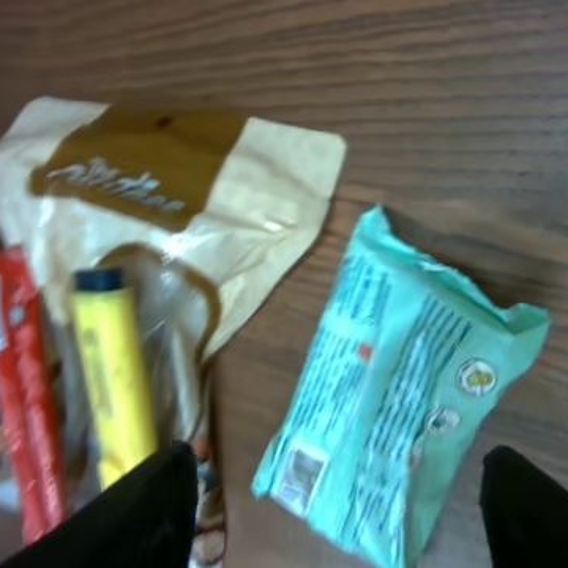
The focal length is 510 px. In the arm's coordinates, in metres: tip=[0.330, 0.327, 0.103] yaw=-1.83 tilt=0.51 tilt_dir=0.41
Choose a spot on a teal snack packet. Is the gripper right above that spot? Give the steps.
Teal snack packet: pixel (388, 396)
Where the gripper would land: (422, 382)
Error right in the picture ≈ -0.012 m
Error up in the picture ≈ -0.006 m
Picture right, in the arm's axes = (cos(yaw), sin(yaw)) = (cos(-1.83), sin(-1.83)) = (-0.256, -0.967)
Picture up, in the arm's axes = (-sin(yaw), cos(yaw)) = (0.967, -0.256)
Move = error right × picture right + error up × picture up = -0.012 × (-0.256, -0.967) + (-0.006) × (0.967, -0.256) = (-0.003, 0.013) m
Target = tip + move = (0.330, 0.327) + (-0.003, 0.013) = (0.327, 0.340) m
Length of the move = √((-0.003)² + 0.013²) = 0.013 m
Lined up (within 0.02 m)? 0.013 < 0.02, so yes
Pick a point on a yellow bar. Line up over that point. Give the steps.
Yellow bar: pixel (114, 371)
Where the gripper would land: (422, 382)
Error right in the picture ≈ -0.111 m
Error up in the picture ≈ -0.002 m
Picture right, in the arm's axes = (cos(yaw), sin(yaw)) = (cos(-1.83), sin(-1.83)) = (-0.256, -0.967)
Picture up, in the arm's axes = (-sin(yaw), cos(yaw)) = (0.967, -0.256)
Move = error right × picture right + error up × picture up = -0.111 × (-0.256, -0.967) + (-0.002) × (0.967, -0.256) = (0.026, 0.108) m
Target = tip + move = (0.330, 0.327) + (0.026, 0.108) = (0.356, 0.435) m
Length of the move = √(0.026² + 0.108²) = 0.111 m
Lined up before the move (within 0.02 m)? 0.111 ≥ 0.02, so no
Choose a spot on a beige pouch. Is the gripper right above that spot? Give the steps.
Beige pouch: pixel (161, 175)
Where the gripper would land: (422, 382)
Error right in the picture ≈ -0.104 m
Error up in the picture ≈ 0.072 m
Picture right, in the arm's axes = (cos(yaw), sin(yaw)) = (cos(-1.83), sin(-1.83)) = (-0.256, -0.967)
Picture up, in the arm's axes = (-sin(yaw), cos(yaw)) = (0.967, -0.256)
Move = error right × picture right + error up × picture up = -0.104 × (-0.256, -0.967) + 0.072 × (0.967, -0.256) = (0.096, 0.082) m
Target = tip + move = (0.330, 0.327) + (0.096, 0.082) = (0.426, 0.409) m
Length of the move = √(0.096² + 0.082²) = 0.126 m
Lined up (within 0.02 m)? 0.126 ≥ 0.02, so no
